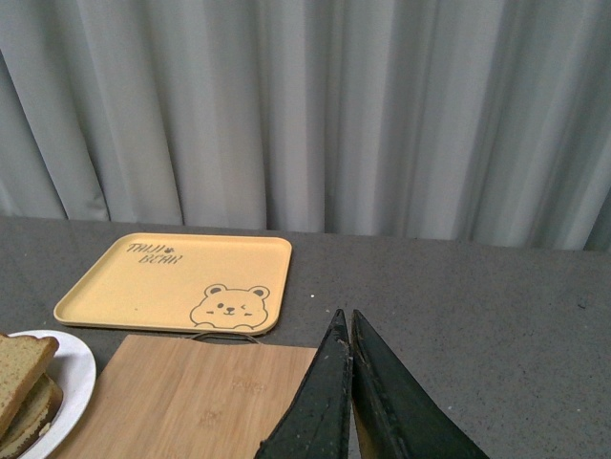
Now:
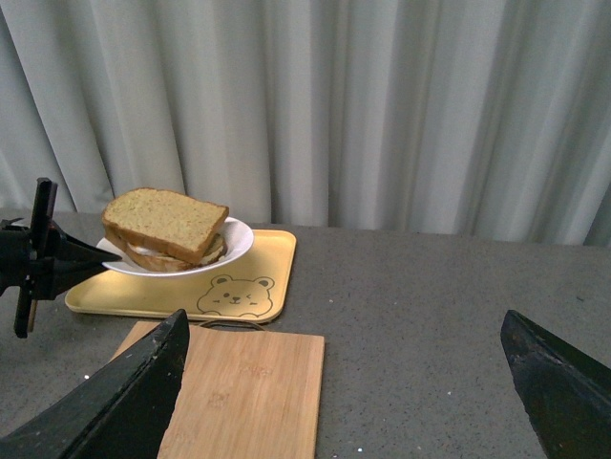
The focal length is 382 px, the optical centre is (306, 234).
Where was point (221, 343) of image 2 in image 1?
[214, 357]
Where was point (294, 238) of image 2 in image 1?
[290, 245]
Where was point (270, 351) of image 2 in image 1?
[264, 365]
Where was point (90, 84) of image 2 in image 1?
[79, 89]
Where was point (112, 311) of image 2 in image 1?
[102, 323]
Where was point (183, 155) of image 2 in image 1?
[176, 161]
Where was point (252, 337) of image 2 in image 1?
[246, 350]
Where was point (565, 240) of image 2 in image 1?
[565, 245]
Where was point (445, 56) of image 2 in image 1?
[442, 59]
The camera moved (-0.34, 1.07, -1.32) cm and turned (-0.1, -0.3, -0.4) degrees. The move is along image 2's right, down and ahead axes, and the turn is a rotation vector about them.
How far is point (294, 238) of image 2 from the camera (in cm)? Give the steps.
Same point in image 1: (290, 245)
Lens distortion: small
Corrected for the turn = (290, 245) rotated by (0.1, 0.3, 0.4) degrees = (292, 244)
Disparity in y = 244 - 238 = 6 px, too small to triangulate
Estimated depth: about 65.8 cm
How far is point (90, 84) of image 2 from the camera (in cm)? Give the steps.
Same point in image 1: (79, 89)
Lens distortion: small
Corrected for the turn = (79, 89) rotated by (0.1, 0.3, 0.4) degrees = (83, 87)
Disparity in x = 83 - 90 = -7 px, too small to triangulate
Estimated depth: about 63.8 cm
